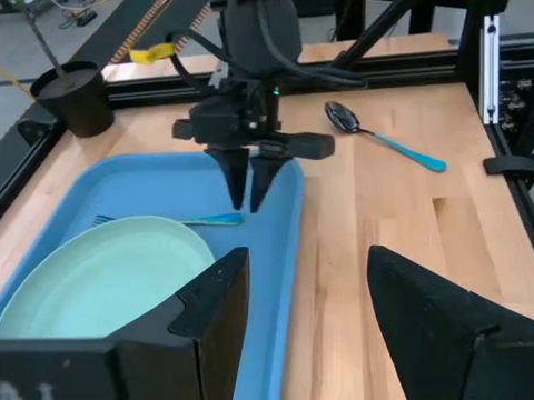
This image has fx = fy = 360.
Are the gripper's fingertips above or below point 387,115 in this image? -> Below
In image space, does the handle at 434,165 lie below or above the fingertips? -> Above
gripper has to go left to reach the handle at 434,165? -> Nope
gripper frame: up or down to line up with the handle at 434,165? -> down
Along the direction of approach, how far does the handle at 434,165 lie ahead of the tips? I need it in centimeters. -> 36.8
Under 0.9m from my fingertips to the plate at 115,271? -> Yep
